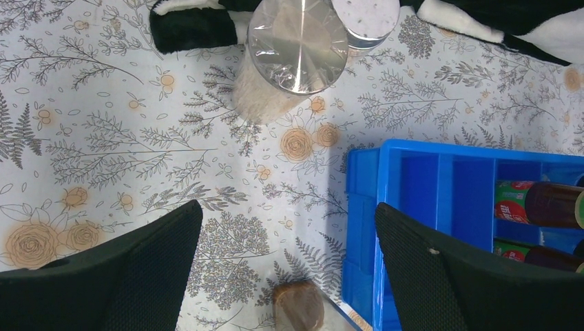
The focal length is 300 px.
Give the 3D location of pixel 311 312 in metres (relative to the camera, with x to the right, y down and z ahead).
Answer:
(0.020, 0.158, 0.324)

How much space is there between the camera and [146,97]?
0.305 m

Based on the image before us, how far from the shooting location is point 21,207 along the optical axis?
10.79 inches

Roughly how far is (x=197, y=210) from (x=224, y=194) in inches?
7.35

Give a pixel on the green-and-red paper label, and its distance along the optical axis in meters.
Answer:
(513, 210), 0.347 meters

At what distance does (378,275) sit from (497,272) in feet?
0.788

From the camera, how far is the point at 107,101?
295 millimetres

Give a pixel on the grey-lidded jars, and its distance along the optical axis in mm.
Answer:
(297, 45), 190 mm

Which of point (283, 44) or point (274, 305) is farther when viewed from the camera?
point (274, 305)

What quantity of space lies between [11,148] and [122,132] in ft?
0.310

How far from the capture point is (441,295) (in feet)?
0.276

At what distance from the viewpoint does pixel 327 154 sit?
0.362 meters

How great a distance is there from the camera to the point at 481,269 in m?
0.067

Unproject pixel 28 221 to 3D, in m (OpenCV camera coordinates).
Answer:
(-0.249, 0.049, 0.275)

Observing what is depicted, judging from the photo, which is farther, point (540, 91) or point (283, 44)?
point (540, 91)

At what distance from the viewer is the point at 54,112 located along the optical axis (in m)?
0.282

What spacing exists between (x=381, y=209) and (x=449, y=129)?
0.337 metres

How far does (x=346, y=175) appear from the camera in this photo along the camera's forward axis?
0.368 m

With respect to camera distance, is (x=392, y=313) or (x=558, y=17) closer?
(x=392, y=313)
